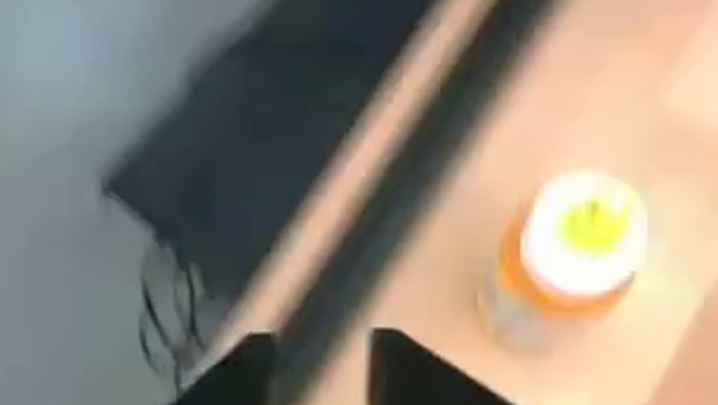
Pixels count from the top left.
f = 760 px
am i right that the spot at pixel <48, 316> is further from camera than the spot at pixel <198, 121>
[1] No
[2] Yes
[2] Yes
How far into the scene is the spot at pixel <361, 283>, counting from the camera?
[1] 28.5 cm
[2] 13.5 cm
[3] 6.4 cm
[1] 28.5 cm
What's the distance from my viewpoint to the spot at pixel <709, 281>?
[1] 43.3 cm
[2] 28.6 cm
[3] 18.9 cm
[2] 28.6 cm
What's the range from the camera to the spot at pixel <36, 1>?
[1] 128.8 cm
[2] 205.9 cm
[1] 128.8 cm
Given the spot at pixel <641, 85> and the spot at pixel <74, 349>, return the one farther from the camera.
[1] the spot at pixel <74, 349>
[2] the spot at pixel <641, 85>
[1] the spot at pixel <74, 349>
